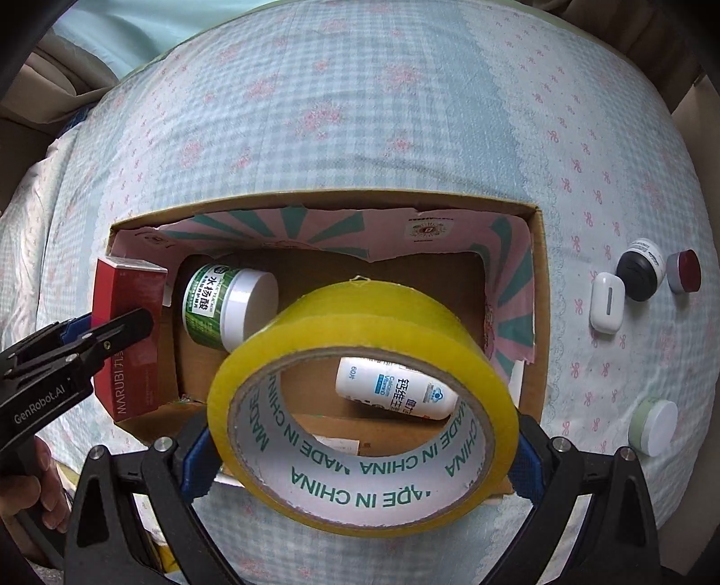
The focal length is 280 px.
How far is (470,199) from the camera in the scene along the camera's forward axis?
4.90 inches

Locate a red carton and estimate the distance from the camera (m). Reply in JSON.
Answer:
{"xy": [139, 373], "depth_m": 0.136}

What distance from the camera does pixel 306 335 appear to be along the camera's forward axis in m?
0.063

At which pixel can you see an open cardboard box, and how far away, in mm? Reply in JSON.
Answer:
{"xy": [540, 315], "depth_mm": 121}

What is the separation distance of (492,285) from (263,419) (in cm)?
17.6

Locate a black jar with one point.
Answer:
(641, 270)

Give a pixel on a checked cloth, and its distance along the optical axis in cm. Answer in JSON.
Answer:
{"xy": [360, 113], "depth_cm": 22.6}

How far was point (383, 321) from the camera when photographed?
62 mm

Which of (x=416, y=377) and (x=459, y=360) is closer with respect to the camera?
(x=459, y=360)

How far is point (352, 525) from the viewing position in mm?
84

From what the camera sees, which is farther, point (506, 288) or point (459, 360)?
point (506, 288)

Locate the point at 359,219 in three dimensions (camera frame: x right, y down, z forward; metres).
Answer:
(0.000, -0.049, 0.146)

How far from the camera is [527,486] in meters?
0.062

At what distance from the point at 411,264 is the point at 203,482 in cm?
20.1

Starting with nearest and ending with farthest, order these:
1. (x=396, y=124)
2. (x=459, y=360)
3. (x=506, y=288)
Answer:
1. (x=459, y=360)
2. (x=506, y=288)
3. (x=396, y=124)

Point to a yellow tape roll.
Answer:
[362, 405]

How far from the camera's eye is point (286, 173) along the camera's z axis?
0.773 feet

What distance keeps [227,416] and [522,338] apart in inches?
5.88

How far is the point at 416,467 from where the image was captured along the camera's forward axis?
106 millimetres

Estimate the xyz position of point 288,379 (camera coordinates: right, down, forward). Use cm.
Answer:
(-6.3, 6.2, 23.2)

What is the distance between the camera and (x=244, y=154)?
0.798 feet

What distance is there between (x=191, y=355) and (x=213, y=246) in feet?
0.385

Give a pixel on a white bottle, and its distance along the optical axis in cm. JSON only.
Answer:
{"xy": [396, 392], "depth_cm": 17.5}
